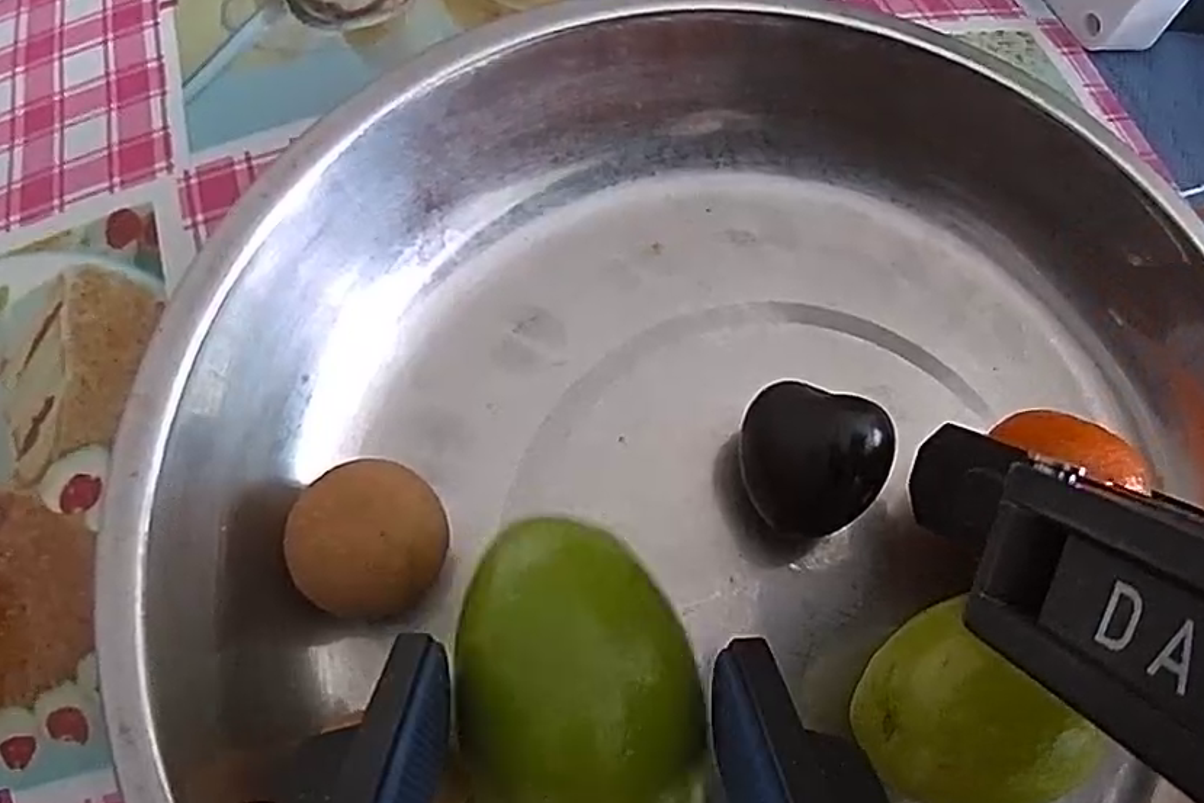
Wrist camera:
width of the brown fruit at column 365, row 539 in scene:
1.0 inches
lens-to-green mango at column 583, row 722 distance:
4.4 inches
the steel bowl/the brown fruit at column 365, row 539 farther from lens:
the steel bowl
